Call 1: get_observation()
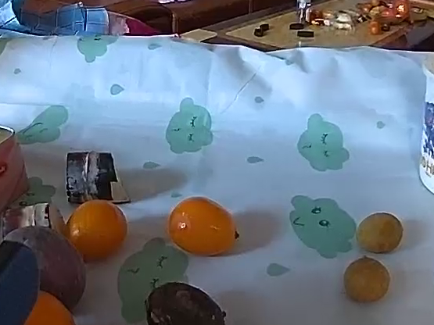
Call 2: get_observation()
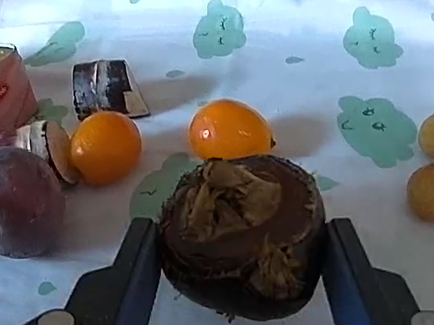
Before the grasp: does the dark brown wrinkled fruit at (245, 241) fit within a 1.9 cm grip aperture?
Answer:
No.
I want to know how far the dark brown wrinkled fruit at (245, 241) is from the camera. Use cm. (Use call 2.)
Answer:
10.6 cm.
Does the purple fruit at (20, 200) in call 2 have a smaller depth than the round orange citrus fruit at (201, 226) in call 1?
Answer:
Yes.
